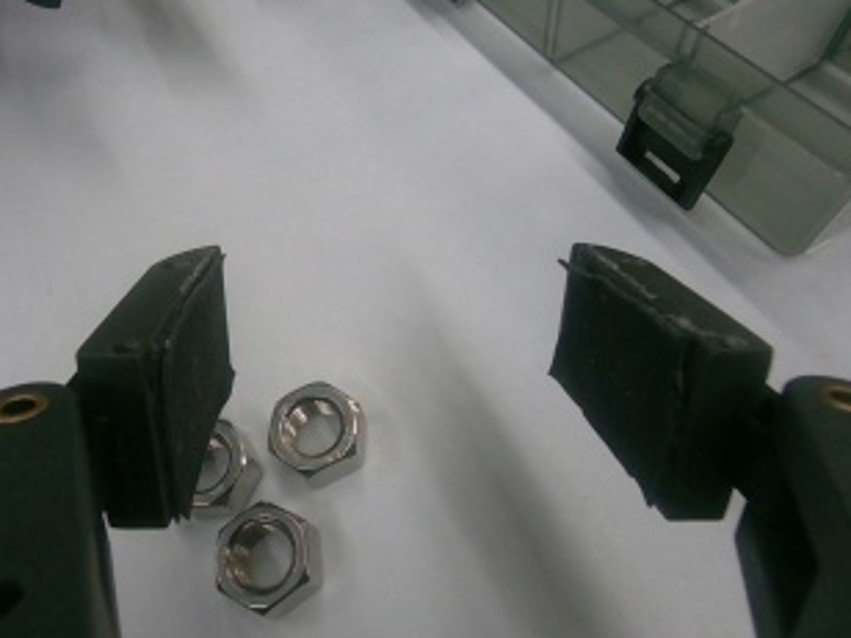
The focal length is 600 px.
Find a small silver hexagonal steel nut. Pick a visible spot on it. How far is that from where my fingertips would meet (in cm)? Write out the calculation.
Where the fingertips would meet: pixel (400, 341), depth ≈ 11.2 cm
Small silver hexagonal steel nut: pixel (261, 520), depth ≈ 13.0 cm
Forward = object depth - fingertip depth = 13.0 - 11.2 = 1.8 cm
Right of the fingertips ≈ -2.9 cm
Down from the fingertips ≈ 4.0 cm
Straight-line distance = √(forward² + right² + down²) = √(1.8² + (-2.9)² + 4.0²) = 5.3 cm
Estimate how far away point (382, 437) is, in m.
0.146
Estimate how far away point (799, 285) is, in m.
0.148
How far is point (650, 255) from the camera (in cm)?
15.9
